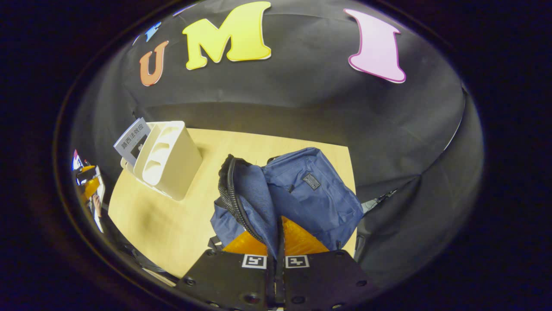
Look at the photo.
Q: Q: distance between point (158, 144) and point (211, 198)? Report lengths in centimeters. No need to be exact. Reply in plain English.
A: Best guess: 26 centimetres.
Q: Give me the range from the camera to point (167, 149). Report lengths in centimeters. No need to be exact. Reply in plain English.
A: Around 33 centimetres.
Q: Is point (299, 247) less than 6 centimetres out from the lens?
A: no
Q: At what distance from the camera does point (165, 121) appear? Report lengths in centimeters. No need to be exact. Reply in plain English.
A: Its depth is about 52 centimetres.
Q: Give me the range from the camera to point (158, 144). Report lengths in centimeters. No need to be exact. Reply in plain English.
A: Roughly 32 centimetres.
